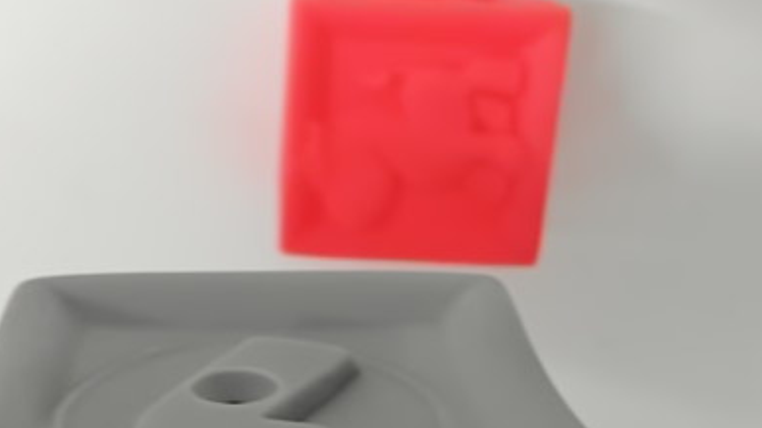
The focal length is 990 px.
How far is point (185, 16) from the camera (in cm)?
24.3
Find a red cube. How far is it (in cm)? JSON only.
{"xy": [425, 89], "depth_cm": 19.9}
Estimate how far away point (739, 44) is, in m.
0.243
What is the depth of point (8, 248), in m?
0.259
